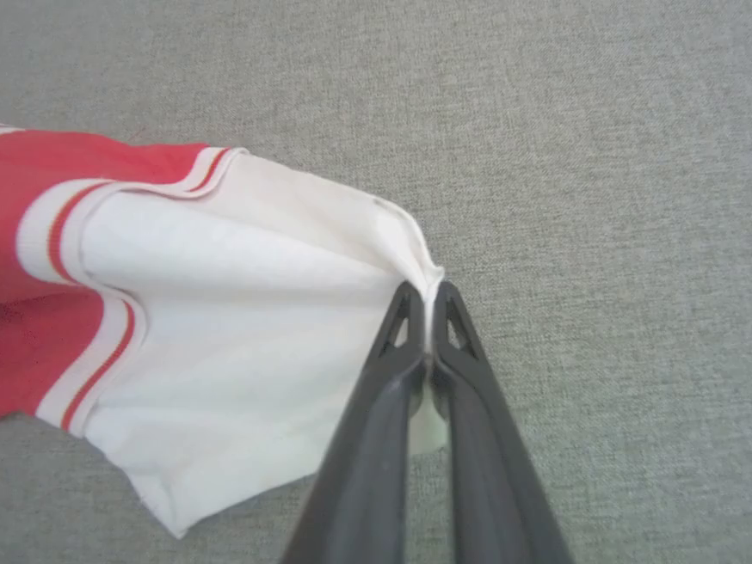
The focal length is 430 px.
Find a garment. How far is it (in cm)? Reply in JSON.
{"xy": [121, 290], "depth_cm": 12.9}
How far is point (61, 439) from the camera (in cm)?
13.4
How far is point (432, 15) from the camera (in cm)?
17.2
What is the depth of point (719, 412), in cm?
11.1
